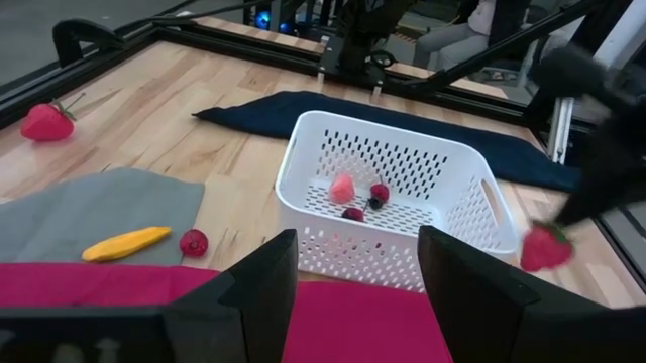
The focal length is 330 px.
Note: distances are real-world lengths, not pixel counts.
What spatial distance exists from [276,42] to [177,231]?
48.8 centimetres

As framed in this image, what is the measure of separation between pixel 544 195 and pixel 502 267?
0.47 metres

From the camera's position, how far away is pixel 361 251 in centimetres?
25.4

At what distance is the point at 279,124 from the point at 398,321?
295 mm

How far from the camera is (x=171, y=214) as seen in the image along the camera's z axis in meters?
0.31

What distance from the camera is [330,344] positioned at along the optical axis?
0.24 metres

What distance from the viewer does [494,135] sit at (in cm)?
54.8

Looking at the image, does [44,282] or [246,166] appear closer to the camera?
[44,282]

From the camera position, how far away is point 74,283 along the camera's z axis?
23.2 centimetres

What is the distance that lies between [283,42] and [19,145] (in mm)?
496

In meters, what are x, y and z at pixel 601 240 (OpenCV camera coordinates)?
(0.347, 0.070, 0.409)

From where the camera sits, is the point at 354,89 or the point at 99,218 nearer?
the point at 99,218

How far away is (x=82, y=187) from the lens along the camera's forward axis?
29.6 cm

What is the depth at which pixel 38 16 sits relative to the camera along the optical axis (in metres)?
2.49

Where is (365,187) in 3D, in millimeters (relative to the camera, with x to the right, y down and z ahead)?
(47, 2, 388)

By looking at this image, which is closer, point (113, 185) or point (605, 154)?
point (605, 154)

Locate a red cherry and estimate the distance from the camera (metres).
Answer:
(193, 240), 0.279 metres

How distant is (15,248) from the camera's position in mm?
245
